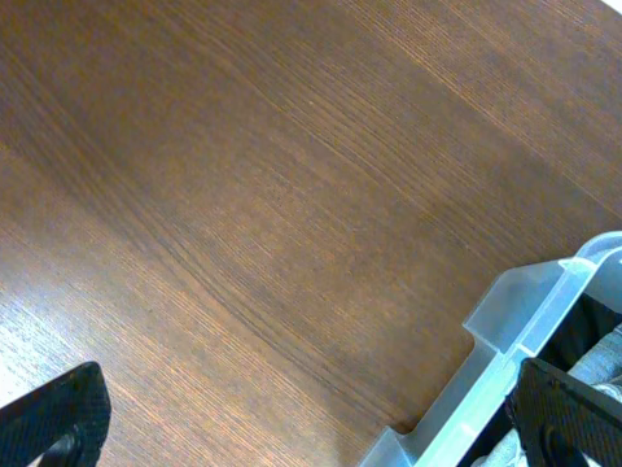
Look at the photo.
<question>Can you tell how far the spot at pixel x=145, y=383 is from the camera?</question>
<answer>I'd estimate 13.8 inches.</answer>
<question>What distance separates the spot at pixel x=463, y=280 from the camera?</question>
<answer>It's 13.8 inches away.</answer>
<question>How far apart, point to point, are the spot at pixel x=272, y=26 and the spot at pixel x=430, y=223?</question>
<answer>8.7 inches</answer>
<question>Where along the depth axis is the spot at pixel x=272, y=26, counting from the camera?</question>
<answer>Around 14.6 inches.</answer>
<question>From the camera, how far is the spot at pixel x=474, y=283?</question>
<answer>Approximately 13.8 inches.</answer>
